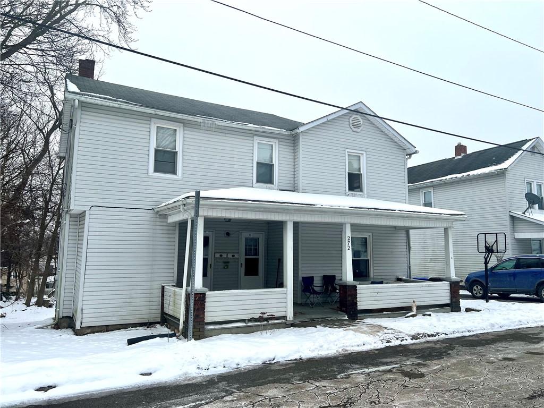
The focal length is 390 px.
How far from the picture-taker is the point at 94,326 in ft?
31.6

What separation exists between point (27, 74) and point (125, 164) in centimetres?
657

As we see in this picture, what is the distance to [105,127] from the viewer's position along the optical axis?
10344 millimetres

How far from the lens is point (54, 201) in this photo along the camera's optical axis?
23344 mm

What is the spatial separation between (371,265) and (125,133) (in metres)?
9.34

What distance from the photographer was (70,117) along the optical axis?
38.8ft

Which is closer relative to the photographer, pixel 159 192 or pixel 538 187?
pixel 159 192

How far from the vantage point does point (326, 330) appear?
8.88 meters

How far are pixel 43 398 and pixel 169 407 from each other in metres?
1.78

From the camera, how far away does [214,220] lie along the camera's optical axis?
41.0 ft

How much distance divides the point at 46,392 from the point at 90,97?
709 centimetres

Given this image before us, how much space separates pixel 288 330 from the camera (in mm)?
9023

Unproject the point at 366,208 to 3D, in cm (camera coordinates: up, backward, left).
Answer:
(-12, -1076, -259)

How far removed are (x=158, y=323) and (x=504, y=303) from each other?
37.9 ft

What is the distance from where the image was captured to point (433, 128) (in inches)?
476

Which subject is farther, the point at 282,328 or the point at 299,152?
the point at 299,152

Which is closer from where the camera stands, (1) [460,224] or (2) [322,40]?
(2) [322,40]

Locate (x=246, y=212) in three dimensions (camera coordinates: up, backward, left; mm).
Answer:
(-206, -9227, 594)

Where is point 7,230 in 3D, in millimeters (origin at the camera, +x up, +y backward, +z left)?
(-1130, -16500, 11154)

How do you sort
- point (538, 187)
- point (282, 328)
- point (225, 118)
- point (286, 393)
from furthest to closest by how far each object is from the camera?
point (538, 187), point (225, 118), point (282, 328), point (286, 393)

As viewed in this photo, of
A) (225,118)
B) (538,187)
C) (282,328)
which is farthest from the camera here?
(538,187)

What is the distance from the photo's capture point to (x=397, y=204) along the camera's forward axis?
1300cm

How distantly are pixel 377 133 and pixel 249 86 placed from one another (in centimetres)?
681
